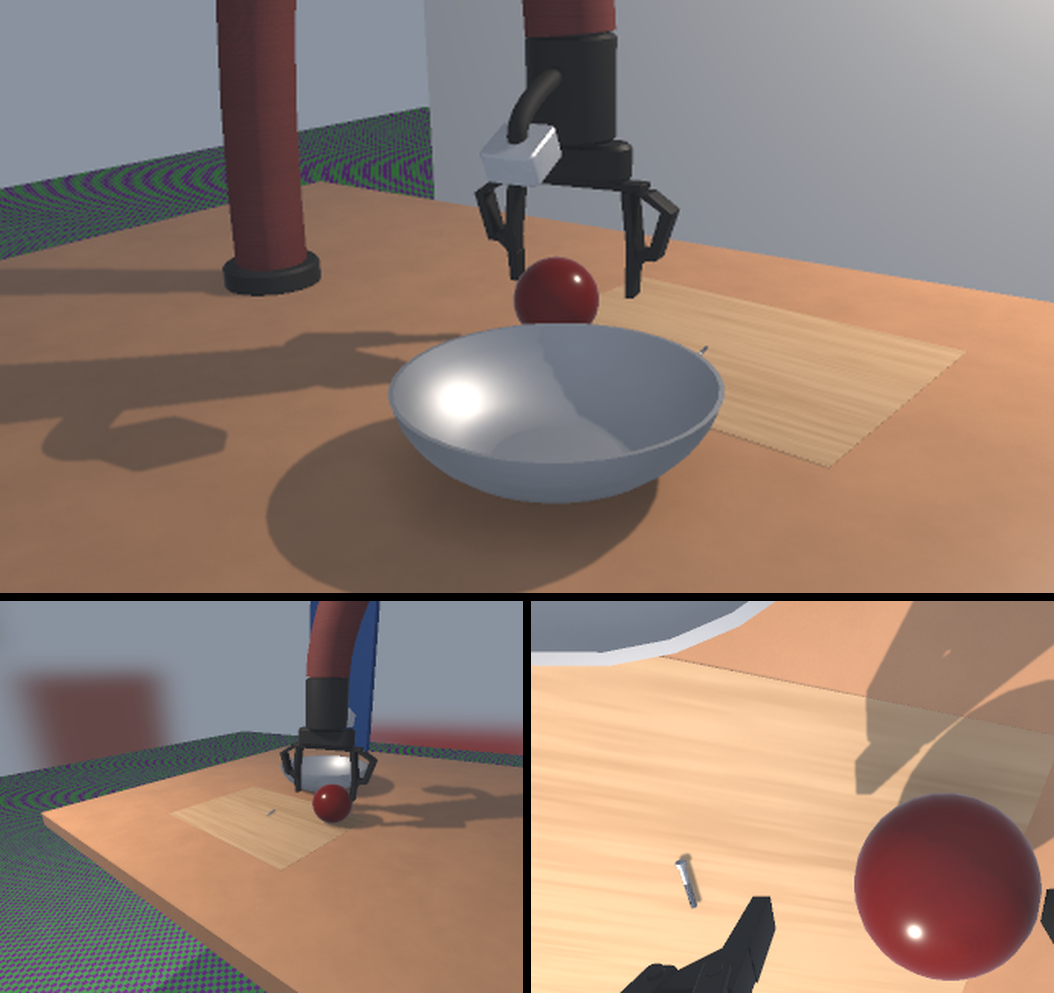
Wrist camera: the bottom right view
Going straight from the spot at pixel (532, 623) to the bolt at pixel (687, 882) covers 11.1 centimetres.
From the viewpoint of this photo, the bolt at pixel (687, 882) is 19.1 centimetres away.
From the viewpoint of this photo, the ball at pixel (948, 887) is 10.2 centimetres away.
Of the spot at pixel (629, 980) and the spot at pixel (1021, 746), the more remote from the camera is the spot at pixel (629, 980).
